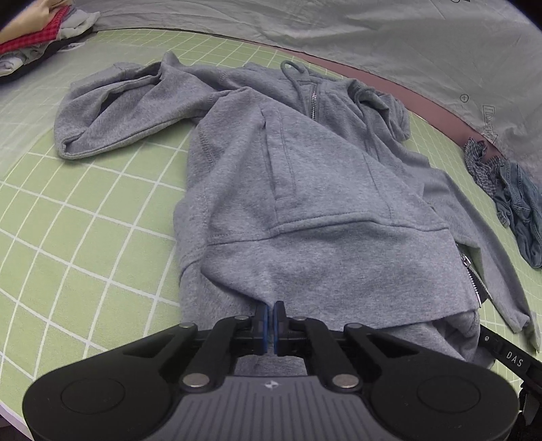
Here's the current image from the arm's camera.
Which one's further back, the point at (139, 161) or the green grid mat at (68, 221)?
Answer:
The point at (139, 161).
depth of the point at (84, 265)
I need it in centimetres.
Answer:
16.1 cm.
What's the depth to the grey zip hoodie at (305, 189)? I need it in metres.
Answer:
0.185 m.
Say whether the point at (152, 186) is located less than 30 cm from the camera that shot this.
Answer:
Yep.
